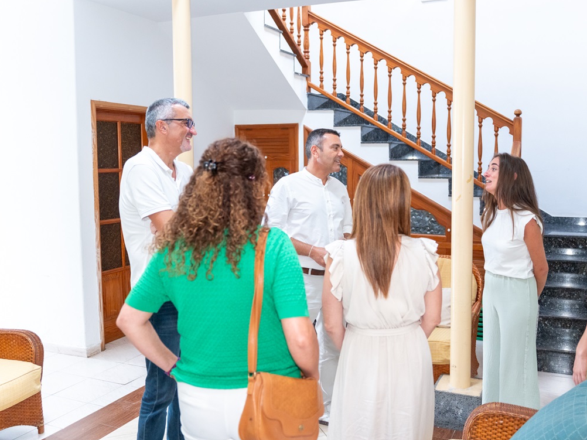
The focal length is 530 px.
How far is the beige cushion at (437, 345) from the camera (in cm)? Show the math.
Edges: (439, 327), (438, 364)
Actual size ≈ 24.6 cm
Apparent size = √((439 - 438)² + (364 - 327)²) = 37 px
Depth = focal length · actual size / apparent size = 530 · 24.6 / 37 = 352.4 cm
